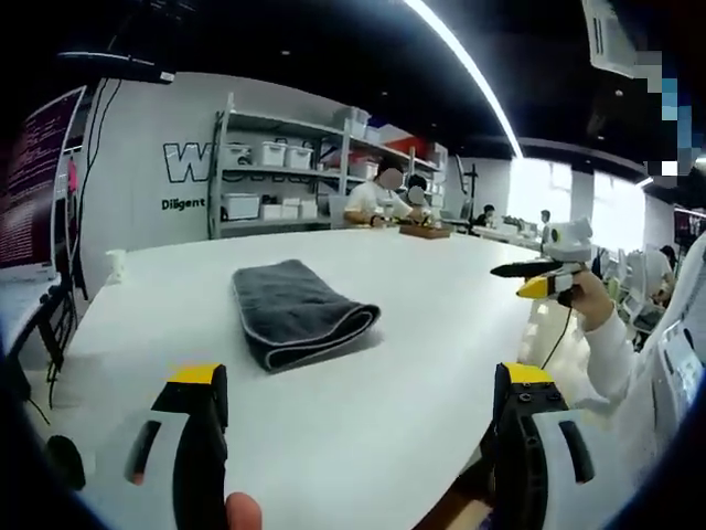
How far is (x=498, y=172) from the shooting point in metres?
5.230

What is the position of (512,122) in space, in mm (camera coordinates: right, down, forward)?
(3154, -2897, 3313)

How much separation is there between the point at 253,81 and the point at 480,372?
3.421 meters

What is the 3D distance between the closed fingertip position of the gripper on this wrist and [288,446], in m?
0.125

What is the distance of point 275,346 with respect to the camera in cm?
25.1

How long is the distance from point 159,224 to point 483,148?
685.6cm

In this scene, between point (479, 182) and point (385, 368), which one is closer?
point (385, 368)

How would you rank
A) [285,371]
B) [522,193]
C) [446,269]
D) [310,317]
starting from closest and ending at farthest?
1. [285,371]
2. [310,317]
3. [446,269]
4. [522,193]

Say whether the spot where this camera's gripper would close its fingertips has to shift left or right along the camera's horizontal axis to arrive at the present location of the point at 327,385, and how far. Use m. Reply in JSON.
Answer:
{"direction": "left", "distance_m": 0.032}

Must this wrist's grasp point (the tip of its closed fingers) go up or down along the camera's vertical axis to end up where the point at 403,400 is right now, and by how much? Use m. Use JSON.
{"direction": "down", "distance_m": 0.097}

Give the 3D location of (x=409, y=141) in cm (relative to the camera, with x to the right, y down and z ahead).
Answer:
(118.4, -277.7, 470.3)

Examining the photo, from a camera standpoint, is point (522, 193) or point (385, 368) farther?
point (522, 193)

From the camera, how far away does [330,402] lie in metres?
0.212

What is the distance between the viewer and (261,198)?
2711 millimetres

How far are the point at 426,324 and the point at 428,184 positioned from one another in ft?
15.562

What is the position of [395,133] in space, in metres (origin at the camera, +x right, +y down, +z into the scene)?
(0.795, -2.760, 4.328)

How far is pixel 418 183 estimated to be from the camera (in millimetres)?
2396

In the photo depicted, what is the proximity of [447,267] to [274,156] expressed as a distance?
2028 mm

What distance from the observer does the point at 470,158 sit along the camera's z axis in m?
5.825

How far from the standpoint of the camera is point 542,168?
13.736 feet

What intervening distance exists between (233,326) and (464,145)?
256.76 inches

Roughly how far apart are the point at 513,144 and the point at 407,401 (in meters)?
5.340

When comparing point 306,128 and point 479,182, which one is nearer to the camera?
point 306,128

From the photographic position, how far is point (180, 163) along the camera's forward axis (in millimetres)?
1839

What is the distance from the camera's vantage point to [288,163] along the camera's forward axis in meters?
2.241

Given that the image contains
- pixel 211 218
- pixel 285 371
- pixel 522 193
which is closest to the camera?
pixel 285 371

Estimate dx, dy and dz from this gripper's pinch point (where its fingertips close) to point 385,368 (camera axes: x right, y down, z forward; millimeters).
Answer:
(38, 81, 150)
